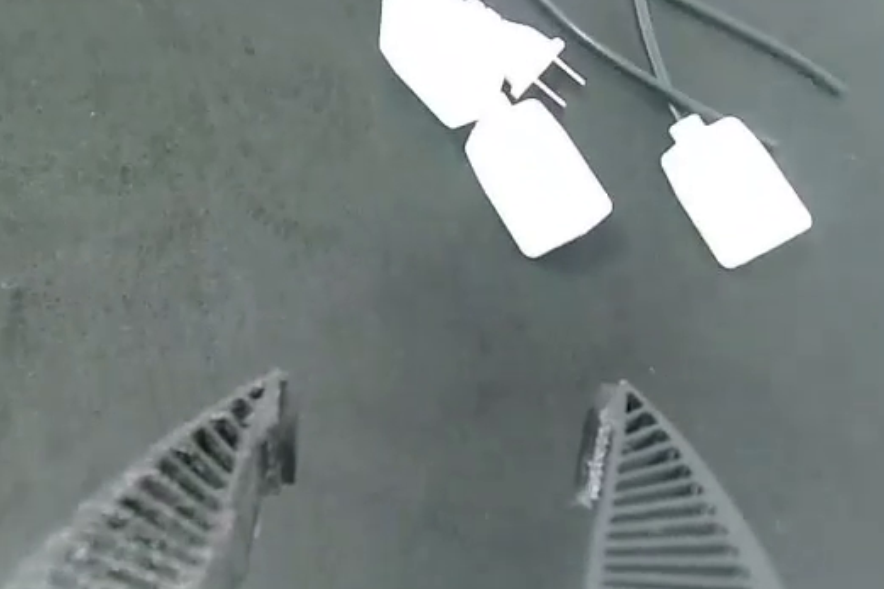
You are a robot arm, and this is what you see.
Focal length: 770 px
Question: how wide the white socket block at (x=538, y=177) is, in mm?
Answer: About 36 mm

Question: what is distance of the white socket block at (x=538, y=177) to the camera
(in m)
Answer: About 0.269 m

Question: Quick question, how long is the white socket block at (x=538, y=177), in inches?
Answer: About 2.1 in

